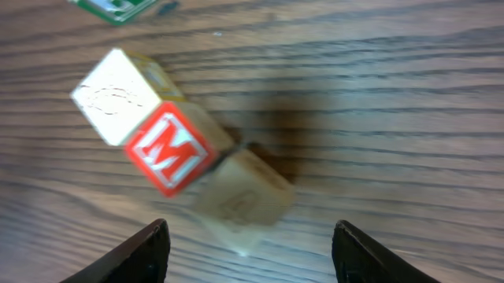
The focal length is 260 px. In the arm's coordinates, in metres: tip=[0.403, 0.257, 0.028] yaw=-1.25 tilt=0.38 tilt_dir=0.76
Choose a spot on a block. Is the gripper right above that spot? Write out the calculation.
Block: at (127, 86)
Where the gripper would land: (251, 228)
Offset right in the picture ~ -0.051 m
Offset up in the picture ~ 0.056 m
Picture right, in the arm's axes = (cos(yaw), sin(yaw)) = (cos(-1.25), sin(-1.25)) = (0.315, -0.949)
Picture up, in the arm's axes = (-sin(yaw), cos(yaw)) = (0.949, 0.315)
Move = offset right * picture right + offset up * picture up = -0.051 * (0.315, -0.949) + 0.056 * (0.949, 0.315) = (0.037, 0.066) m
Goal = tip + move = (0.403, 0.257) + (0.037, 0.066) = (0.440, 0.323) m
Length of the move = sqrt(0.037**2 + 0.066**2) = 0.076 m
Lined up (within 0.02 m)? 0.076 >= 0.02, so no
